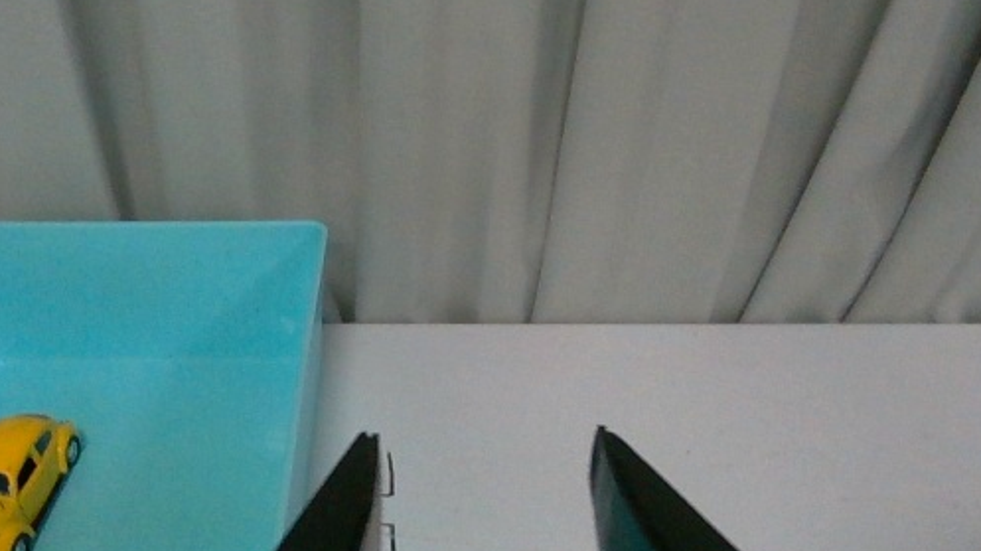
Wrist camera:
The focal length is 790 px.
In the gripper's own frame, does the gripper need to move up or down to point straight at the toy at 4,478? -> It's down.
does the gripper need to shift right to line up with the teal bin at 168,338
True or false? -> false
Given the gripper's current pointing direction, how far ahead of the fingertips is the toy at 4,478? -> Roughly 20.5 cm ahead of the tips.
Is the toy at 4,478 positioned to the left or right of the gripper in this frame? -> Left.
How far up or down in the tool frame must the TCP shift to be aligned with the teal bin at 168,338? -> It's 22.6 cm down.
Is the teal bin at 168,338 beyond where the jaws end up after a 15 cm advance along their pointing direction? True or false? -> true
